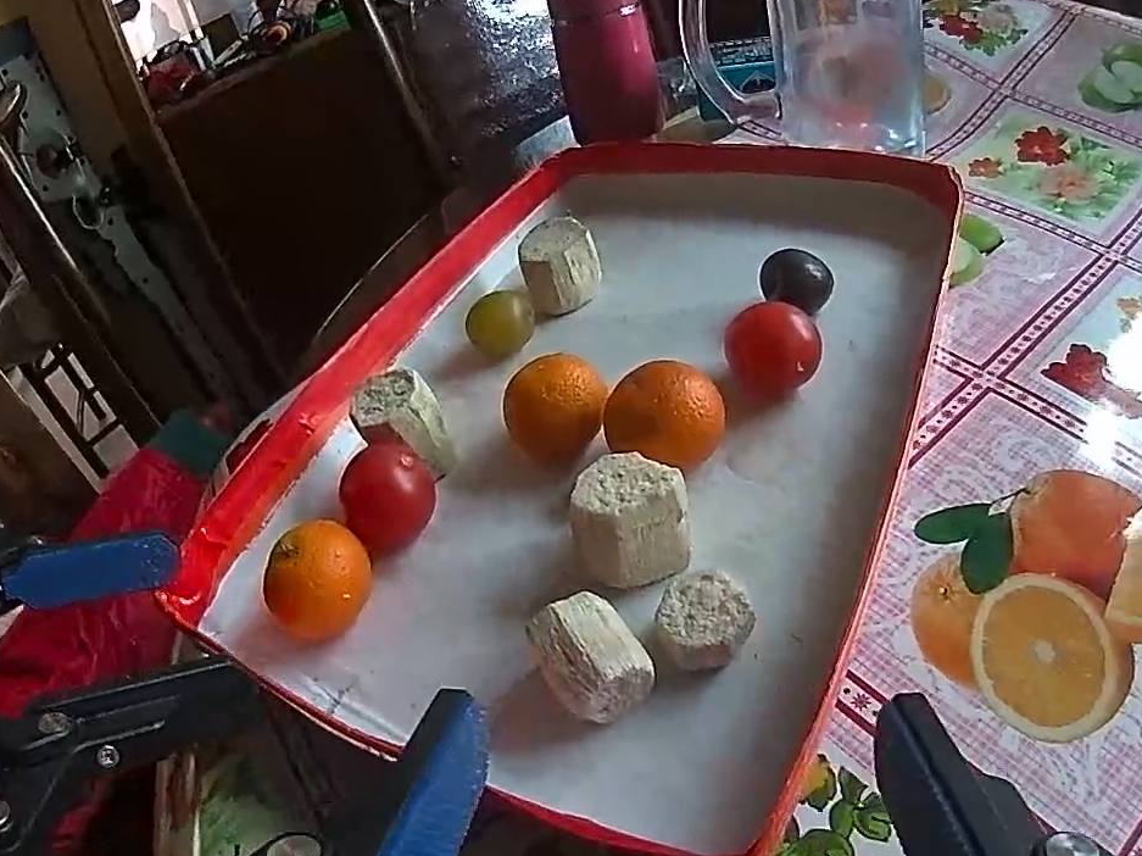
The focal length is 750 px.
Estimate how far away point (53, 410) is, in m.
1.496
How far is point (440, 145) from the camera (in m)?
0.677
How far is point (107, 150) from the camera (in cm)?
80.9
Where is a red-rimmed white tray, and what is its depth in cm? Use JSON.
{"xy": [694, 778], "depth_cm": 16.9}
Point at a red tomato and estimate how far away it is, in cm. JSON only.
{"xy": [383, 487], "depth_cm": 21.4}
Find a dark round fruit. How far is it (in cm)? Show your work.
Pixel: (795, 277)
Edge pixels: (762, 266), (833, 291)
Apparent span = sqrt((833 - 762)^2 + (291 - 266)^2) = 75 px
Real span ≈ 2.8 cm
Depth = focal length * real span / apparent span = 750 * 2.8 / 75 = 28.0 cm
